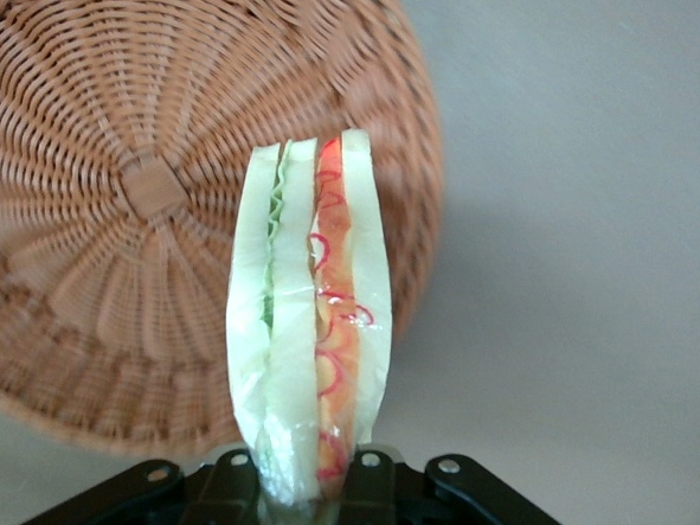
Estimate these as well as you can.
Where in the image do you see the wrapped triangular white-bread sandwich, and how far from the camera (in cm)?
(312, 306), 13.3 cm
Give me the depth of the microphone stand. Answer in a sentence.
The camera can't see the microphone stand from here.
